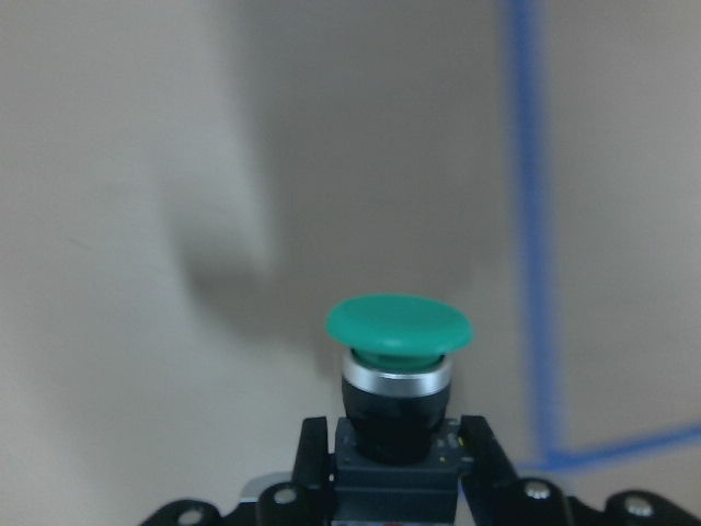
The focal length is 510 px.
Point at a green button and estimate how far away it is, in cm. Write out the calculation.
Position in the image: (395, 333)
Opposite edges: (330, 333), (472, 333)
Size in pixels = 472 - 330 = 142 px
Physical size ~ 3.8 cm
Depth = focal length * physical size / size in pixels = 510 * 3.8 / 142 = 13.6 cm
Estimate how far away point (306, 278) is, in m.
0.225
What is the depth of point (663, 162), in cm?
23.1
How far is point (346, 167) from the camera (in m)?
0.215
